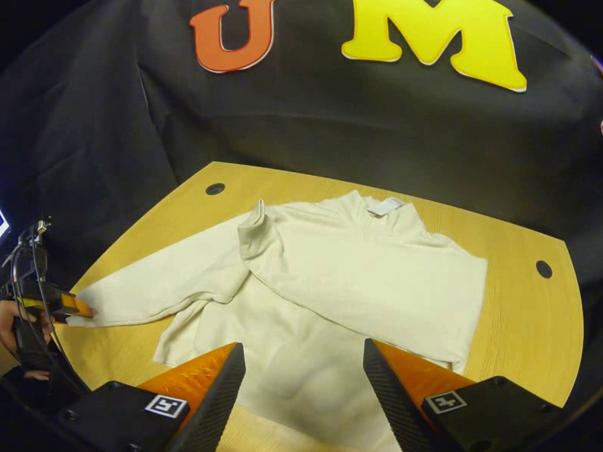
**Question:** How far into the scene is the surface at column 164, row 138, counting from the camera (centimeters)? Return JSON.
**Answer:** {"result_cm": 76.8}

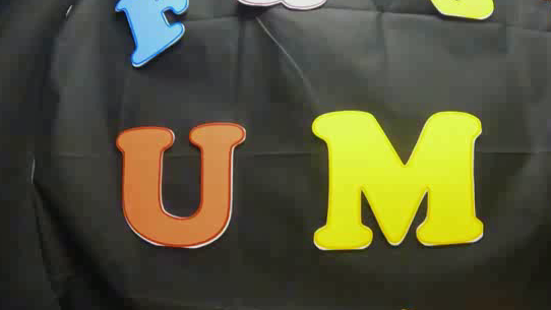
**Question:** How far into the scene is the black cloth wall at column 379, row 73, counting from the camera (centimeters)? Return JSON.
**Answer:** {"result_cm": 61.7}

